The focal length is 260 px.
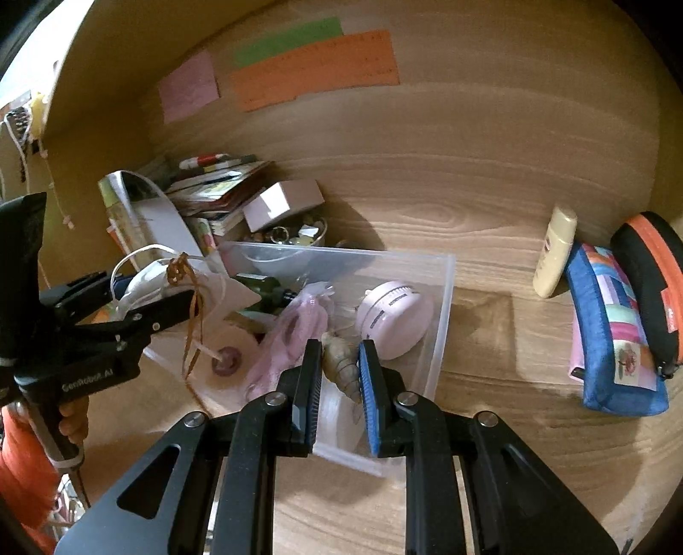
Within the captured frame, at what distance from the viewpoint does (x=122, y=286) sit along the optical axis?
15.3 centimetres

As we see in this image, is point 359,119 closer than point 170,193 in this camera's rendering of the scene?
Yes

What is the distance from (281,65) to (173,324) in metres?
0.295

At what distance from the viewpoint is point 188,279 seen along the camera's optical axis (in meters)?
0.148

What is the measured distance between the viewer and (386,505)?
12.9 cm

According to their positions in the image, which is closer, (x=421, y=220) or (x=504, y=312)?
(x=504, y=312)

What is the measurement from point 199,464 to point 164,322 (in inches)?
4.32

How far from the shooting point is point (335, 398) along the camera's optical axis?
0.134 m

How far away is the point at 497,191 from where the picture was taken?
234mm

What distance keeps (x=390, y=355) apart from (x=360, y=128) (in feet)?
0.769

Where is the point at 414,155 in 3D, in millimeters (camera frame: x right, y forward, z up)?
(82, 251, 137)

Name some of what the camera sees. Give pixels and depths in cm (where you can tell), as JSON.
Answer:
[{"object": "black-orange case", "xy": [653, 273]}, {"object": "blue patchwork pouch", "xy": [611, 337]}, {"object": "dark green bottle", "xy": [265, 286], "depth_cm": 27.2}, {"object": "tan spiral shell", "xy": [342, 367], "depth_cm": 11.2}, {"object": "cream bottle", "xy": [555, 252], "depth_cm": 19.5}, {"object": "bin", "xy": [444, 308], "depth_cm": 15.9}]

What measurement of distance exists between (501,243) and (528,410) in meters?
0.194

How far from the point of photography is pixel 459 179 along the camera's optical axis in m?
0.246

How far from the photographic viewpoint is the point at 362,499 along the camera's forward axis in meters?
0.136

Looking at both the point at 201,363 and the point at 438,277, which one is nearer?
the point at 201,363

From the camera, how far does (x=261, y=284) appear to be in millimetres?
273

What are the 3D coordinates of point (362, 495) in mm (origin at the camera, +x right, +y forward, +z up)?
(17, 139, -149)
